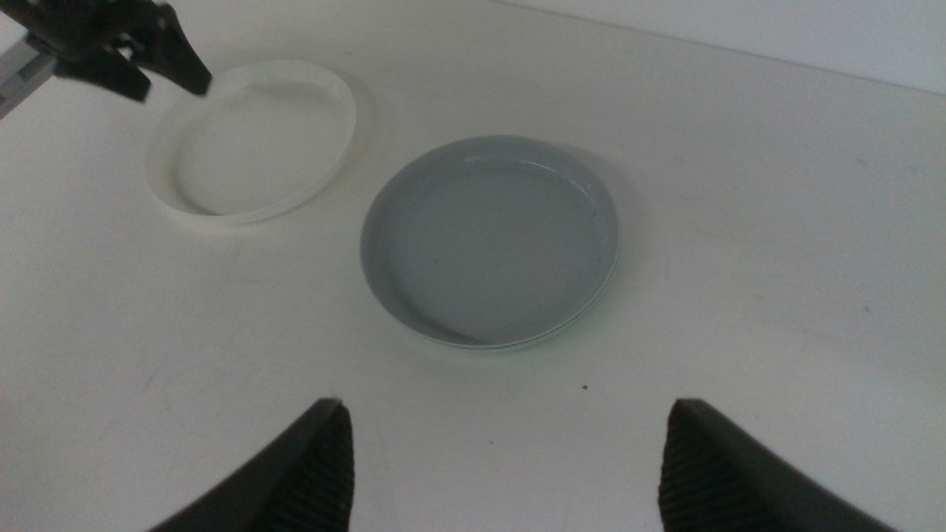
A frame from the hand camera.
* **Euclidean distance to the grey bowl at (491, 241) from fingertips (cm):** 37
